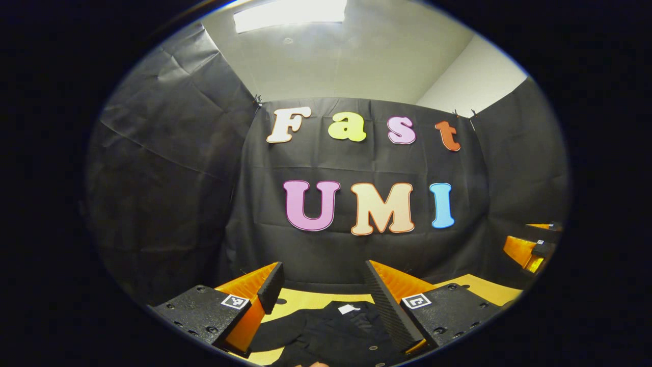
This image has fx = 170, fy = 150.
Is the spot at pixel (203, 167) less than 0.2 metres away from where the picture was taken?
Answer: No.
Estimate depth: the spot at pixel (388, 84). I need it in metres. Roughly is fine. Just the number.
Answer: 1.68
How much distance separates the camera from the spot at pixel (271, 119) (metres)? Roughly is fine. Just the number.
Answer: 1.01
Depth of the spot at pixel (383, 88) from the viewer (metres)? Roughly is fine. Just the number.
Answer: 1.77
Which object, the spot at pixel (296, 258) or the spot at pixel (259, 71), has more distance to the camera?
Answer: spot at pixel (259, 71)
